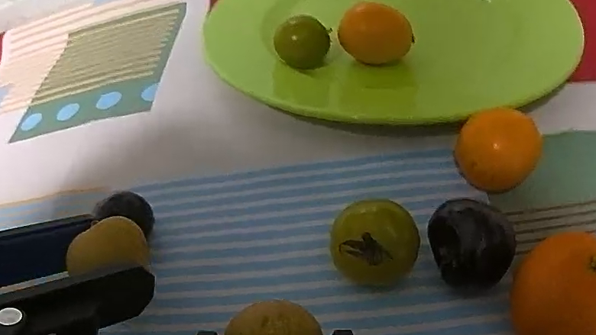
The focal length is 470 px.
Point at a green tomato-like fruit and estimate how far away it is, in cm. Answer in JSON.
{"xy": [374, 235], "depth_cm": 14.2}
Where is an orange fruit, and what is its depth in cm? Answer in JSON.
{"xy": [574, 287], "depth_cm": 10.9}
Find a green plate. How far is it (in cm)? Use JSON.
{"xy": [497, 36], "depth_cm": 22.5}
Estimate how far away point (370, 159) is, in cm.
19.5
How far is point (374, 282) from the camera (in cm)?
14.8
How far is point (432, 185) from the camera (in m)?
0.18
